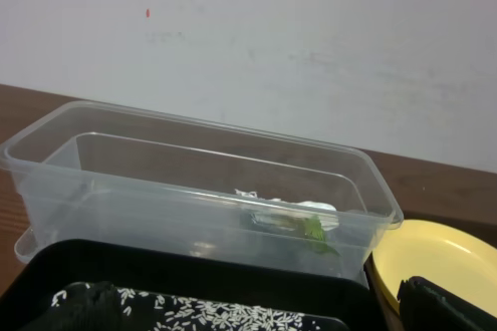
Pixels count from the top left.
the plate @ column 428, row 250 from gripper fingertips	357 millimetres.
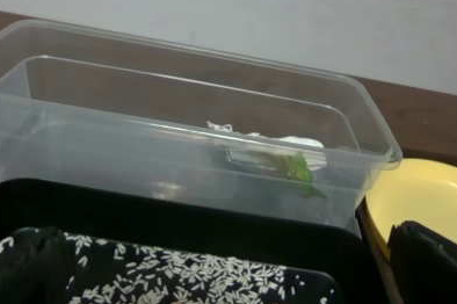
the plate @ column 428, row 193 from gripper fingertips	358 millimetres.
